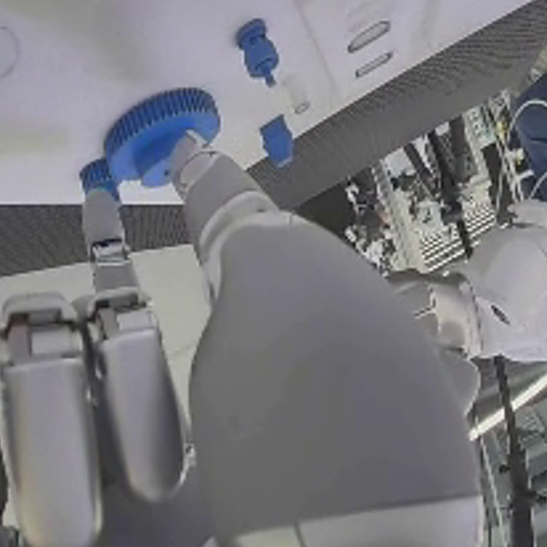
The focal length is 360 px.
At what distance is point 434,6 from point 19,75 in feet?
0.666

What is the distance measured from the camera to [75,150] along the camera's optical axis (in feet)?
0.491

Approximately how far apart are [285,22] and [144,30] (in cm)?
6.3

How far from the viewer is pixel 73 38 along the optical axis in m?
0.090

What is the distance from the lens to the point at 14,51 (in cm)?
8.0

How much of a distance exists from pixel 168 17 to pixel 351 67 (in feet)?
0.410

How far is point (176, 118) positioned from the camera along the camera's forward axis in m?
0.151

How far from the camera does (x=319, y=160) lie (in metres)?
0.444

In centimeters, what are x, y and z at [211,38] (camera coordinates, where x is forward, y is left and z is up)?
(12.9, 2.3, 7.4)

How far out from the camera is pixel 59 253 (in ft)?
0.978

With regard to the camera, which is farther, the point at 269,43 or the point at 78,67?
the point at 269,43

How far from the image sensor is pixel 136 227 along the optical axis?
1.128ft

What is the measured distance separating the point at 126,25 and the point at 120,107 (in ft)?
0.148

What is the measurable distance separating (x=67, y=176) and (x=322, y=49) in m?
0.143

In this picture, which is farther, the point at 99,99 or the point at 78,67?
the point at 99,99

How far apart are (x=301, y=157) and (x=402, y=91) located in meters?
0.121

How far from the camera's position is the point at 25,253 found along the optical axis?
251mm

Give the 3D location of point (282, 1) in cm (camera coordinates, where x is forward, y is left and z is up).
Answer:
(12.7, -0.6, 8.5)

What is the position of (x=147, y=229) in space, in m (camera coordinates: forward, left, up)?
(0.372, 0.136, 0.038)

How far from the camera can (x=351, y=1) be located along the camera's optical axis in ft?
0.437
